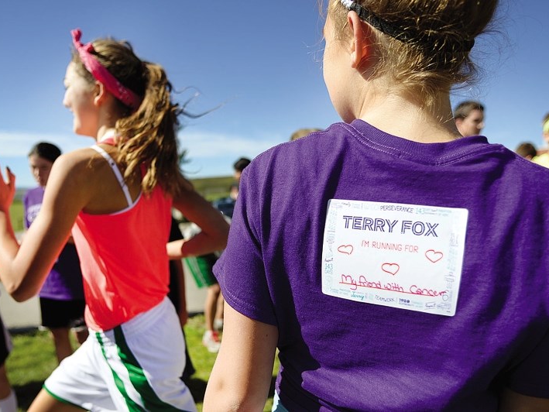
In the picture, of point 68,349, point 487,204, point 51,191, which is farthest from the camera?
point 68,349

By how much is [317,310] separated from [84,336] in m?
3.57

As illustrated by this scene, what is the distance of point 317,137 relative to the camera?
2.73ft

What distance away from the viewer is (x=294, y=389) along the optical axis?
0.91 meters

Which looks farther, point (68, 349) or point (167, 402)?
point (68, 349)

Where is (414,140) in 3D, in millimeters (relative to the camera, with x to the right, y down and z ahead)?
(255, -119, 771)

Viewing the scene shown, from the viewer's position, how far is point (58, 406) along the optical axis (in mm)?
1746

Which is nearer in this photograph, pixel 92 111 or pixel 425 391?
pixel 425 391

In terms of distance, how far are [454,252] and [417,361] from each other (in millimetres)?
204

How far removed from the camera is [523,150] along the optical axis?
242 inches

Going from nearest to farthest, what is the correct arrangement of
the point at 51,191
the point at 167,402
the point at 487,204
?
the point at 487,204, the point at 51,191, the point at 167,402

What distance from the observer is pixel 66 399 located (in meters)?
1.75

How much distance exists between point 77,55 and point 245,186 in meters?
1.52

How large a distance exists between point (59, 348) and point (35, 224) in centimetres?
264

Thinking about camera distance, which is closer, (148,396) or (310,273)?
(310,273)

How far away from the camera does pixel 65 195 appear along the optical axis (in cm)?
148

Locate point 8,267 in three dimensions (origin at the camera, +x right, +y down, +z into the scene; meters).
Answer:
(-0.97, 0.22, 1.50)

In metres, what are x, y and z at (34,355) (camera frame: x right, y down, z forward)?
(-2.77, 1.72, 4.78)

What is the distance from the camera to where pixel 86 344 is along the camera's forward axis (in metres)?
1.82

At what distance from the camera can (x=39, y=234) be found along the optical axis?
4.77 feet

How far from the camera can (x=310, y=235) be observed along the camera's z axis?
0.78 meters

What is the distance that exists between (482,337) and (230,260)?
18.5 inches

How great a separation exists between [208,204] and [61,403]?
1064 millimetres
